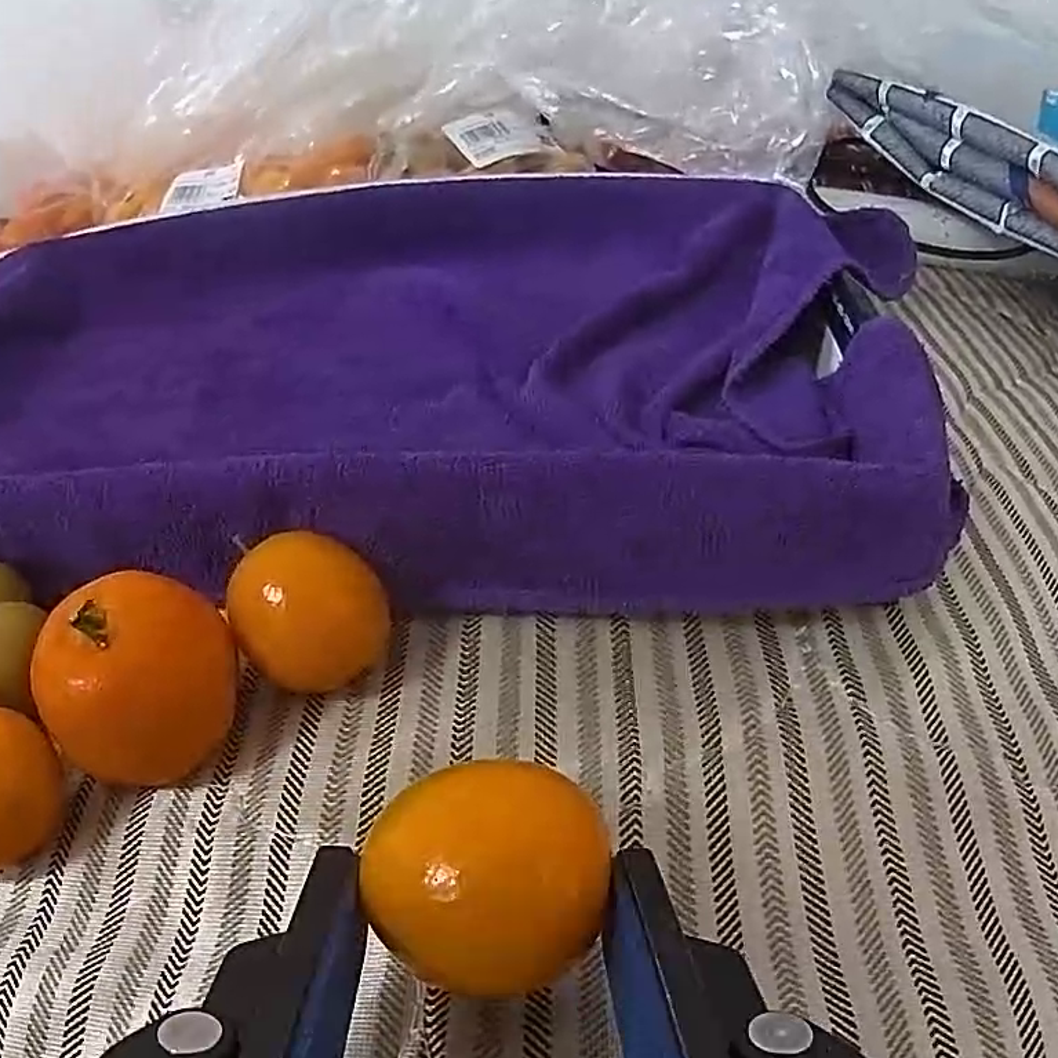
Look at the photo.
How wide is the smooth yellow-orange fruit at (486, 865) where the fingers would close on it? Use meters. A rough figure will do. Roughly 0.03 meters.
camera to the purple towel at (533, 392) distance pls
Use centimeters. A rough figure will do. That's 23 centimeters.
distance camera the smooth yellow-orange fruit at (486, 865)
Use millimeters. Around 102 millimeters.
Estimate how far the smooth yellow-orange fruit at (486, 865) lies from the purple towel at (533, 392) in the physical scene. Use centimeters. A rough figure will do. ~16 centimeters
